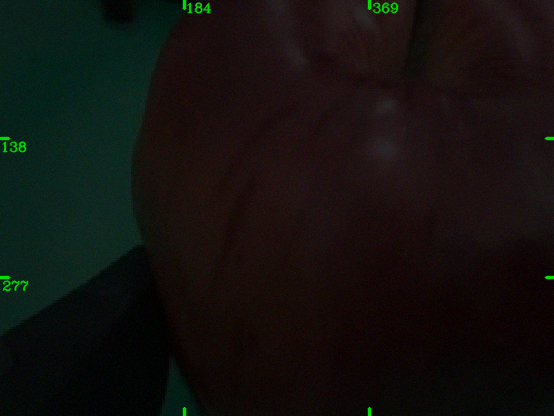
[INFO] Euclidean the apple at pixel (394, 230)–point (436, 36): 0.032m
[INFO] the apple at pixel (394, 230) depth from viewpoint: 0.072m
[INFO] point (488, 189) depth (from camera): 0.073m
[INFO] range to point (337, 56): 0.085m
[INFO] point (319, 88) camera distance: 0.079m
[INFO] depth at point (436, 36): 0.091m
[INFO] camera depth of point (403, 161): 0.073m
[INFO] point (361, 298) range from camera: 0.073m
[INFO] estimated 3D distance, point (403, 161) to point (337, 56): 0.018m
